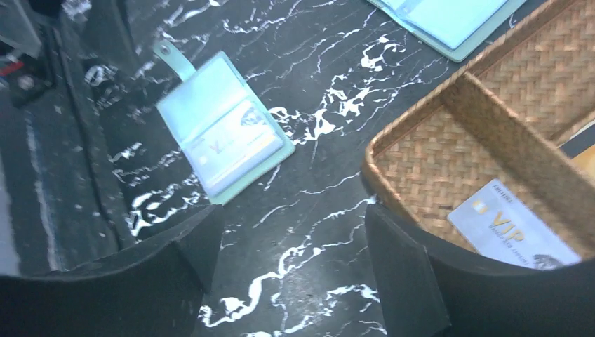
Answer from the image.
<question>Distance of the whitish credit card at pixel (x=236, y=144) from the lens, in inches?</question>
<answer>12.1 in</answer>
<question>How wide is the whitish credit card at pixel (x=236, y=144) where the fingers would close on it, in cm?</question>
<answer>9.0 cm</answer>
